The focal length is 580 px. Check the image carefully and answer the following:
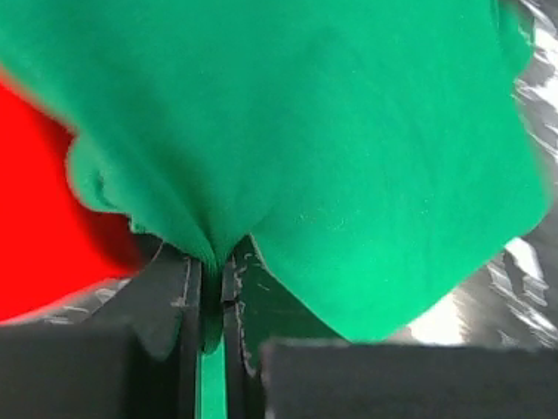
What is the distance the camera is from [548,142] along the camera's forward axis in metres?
0.29

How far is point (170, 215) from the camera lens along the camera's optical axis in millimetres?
117

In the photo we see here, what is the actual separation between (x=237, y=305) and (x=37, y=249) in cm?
21.4

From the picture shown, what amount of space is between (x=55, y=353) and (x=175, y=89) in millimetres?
104

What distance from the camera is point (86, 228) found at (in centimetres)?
26.1

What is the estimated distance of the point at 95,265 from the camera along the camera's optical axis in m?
0.26

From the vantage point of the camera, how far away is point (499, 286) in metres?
0.32

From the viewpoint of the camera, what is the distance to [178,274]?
0.10m

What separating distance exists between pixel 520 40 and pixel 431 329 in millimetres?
163

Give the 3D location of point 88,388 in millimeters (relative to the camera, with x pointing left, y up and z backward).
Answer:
(10, -10, -32)

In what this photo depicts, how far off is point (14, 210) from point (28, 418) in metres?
0.27

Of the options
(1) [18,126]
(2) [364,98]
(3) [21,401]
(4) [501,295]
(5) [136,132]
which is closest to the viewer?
(3) [21,401]

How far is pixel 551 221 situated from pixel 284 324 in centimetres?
26.3

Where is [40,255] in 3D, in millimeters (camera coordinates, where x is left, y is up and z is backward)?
(116, -22, -273)

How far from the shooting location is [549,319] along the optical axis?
324 mm

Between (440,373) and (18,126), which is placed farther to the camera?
(18,126)

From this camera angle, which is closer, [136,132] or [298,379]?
[298,379]

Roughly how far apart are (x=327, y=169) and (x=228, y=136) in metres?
0.04

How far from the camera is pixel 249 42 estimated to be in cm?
14.4

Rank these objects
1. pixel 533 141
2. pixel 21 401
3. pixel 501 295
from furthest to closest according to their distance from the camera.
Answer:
pixel 501 295 → pixel 533 141 → pixel 21 401

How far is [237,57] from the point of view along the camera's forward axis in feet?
0.46

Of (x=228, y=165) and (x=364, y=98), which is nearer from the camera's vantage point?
(x=228, y=165)

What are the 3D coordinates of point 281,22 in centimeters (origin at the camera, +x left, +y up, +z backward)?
(-0.1, 4.9, -14.9)
